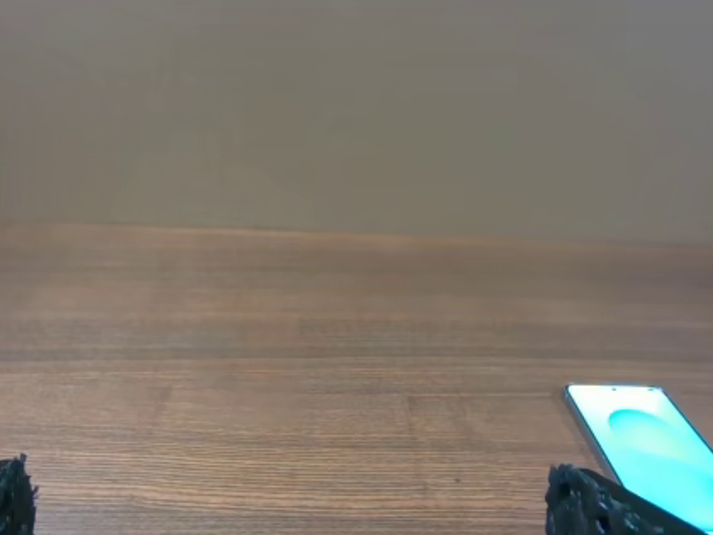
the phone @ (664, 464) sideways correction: right 21.6 centimetres
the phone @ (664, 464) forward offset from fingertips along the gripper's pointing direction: 17.7 centimetres
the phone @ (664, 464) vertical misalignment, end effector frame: down 15.9 centimetres
